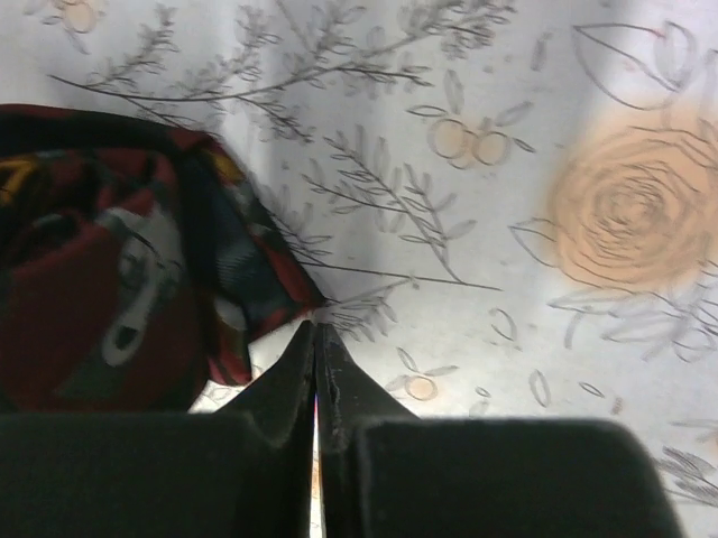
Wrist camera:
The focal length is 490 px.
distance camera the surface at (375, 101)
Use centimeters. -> about 12.0 cm
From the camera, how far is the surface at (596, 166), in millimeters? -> about 118 mm
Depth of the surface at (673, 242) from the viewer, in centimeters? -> about 12.3 cm
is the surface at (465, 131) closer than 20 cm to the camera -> yes
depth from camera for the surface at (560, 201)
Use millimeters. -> about 123 mm
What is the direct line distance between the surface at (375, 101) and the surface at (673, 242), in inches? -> about 3.2 in
